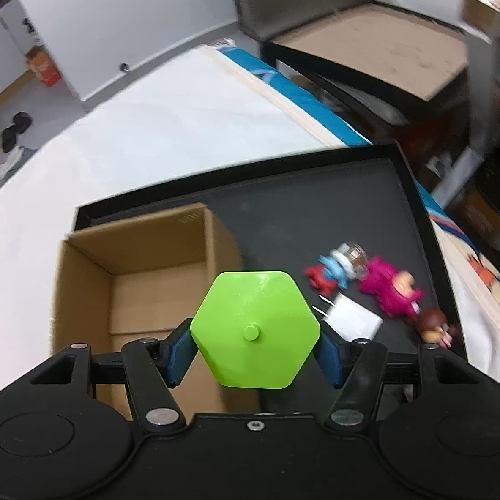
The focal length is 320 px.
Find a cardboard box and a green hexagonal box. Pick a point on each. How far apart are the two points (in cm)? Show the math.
Cardboard box: at (130, 279), depth ≈ 33.7 cm
Green hexagonal box: at (255, 329), depth ≈ 11.5 cm
Gap across the image ≈ 14.2 cm
Depth gap = 33.7 - 11.5 = 22.2 cm
Straight-line distance = √(gap across the image² + depth gap²) = √(14.2² + 22.2²) = 26.4 cm
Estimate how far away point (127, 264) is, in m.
0.320
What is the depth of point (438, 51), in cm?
49.2
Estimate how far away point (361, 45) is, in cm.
52.7
